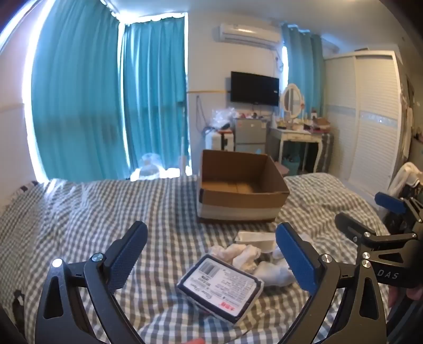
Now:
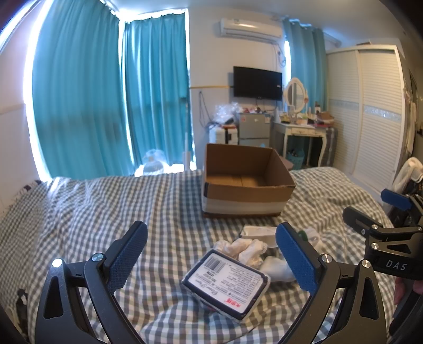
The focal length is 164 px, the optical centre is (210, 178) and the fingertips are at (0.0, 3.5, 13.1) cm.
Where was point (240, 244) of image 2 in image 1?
[234, 250]
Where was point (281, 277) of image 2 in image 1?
[274, 282]
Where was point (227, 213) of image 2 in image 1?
[222, 219]
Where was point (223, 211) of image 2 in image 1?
[218, 216]
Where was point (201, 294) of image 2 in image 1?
[196, 297]
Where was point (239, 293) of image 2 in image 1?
[233, 297]
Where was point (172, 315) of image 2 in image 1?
[168, 318]
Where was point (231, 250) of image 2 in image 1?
[225, 255]
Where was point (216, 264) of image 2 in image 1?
[211, 269]
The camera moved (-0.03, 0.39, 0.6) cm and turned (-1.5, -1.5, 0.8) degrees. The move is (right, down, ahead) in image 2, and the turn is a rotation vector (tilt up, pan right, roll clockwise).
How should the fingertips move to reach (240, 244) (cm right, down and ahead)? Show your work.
In image 1: (234, 250)
Lens distortion: small
Corrected for the turn = (234, 250) rotated by (1.5, 1.5, -0.8) degrees = (239, 245)
Parallax in x = 239 - 240 = -1 px, too small to triangulate
Depth by eye ≈ 25.9 cm
Right of the camera ≈ 5.1 cm
Down from the camera ≈ 11.3 cm
From the fingertips = (right, down, depth) - fingertips = (5.1, 11.3, 25.9) - (0.0, 3.5, 13.1) = (5.1, 7.8, 12.8) cm
Between the fingers? no
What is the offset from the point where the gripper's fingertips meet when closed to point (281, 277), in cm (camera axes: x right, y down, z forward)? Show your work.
In image 1: (274, 282)
Lens distortion: too large to triangulate
Depth by eye ≈ 21.6 cm
Right of the camera ≈ 11.7 cm
Down from the camera ≈ 16.4 cm
From the fingertips = (right, down, depth) - fingertips = (11.7, 16.4, 21.6) - (0.0, 3.5, 13.1) = (11.7, 12.9, 8.5) cm
Between the fingers? no
